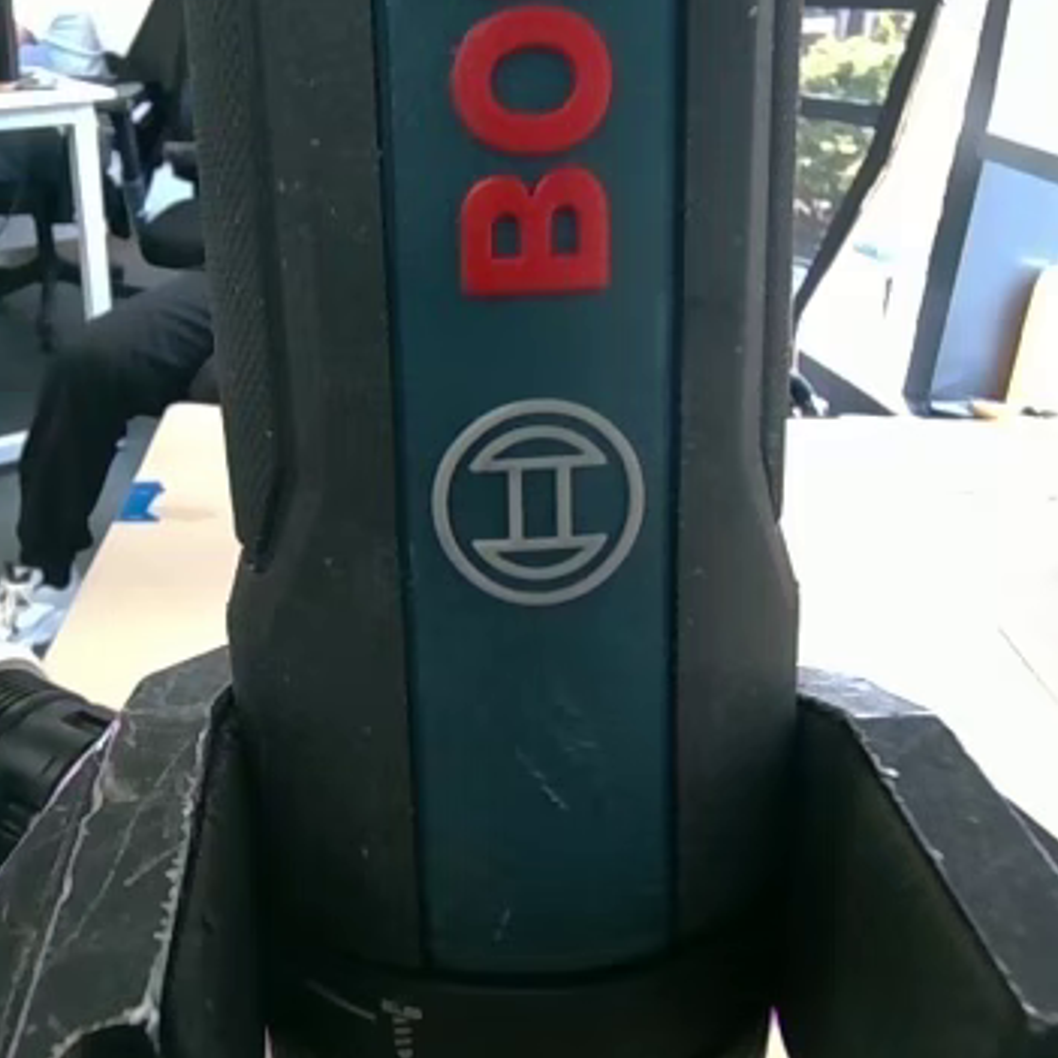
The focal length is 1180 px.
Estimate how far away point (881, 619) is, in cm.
50.0
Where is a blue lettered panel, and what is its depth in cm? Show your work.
Location: (495, 441)
Opposite edges: (399, 405), (673, 405)
Size in pixels = 673 - 399 = 274 px
Actual size ≈ 1.5 cm
Depth = focal length · actual size / size in pixels = 1180 · 1.5 / 274 = 6.5 cm
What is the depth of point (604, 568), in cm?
6.8
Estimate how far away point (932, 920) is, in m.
0.062
